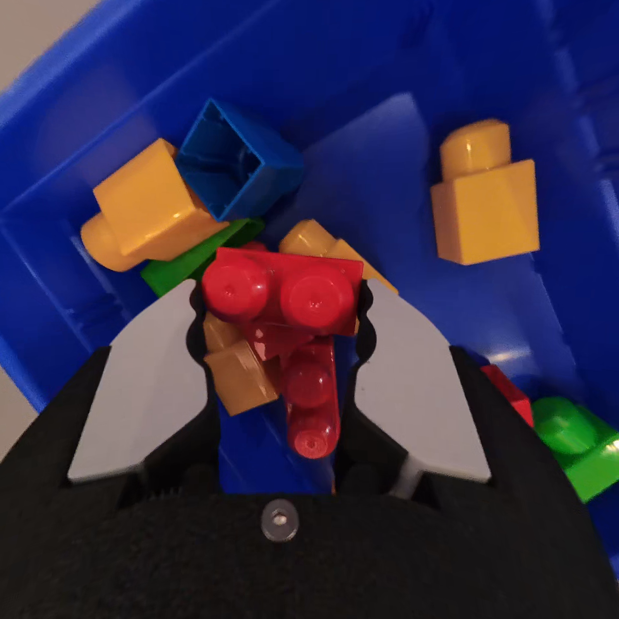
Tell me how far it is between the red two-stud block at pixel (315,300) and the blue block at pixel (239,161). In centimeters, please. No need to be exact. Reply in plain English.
About 9 cm.

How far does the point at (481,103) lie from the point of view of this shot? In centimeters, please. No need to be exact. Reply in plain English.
That's 15 cm.

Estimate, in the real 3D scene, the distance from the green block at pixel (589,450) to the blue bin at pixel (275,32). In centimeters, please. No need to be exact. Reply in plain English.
Looks like 23 cm.

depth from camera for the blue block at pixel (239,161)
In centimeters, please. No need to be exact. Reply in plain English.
Estimated at 15 cm.

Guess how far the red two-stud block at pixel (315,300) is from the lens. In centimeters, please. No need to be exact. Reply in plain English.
It's 11 cm away.

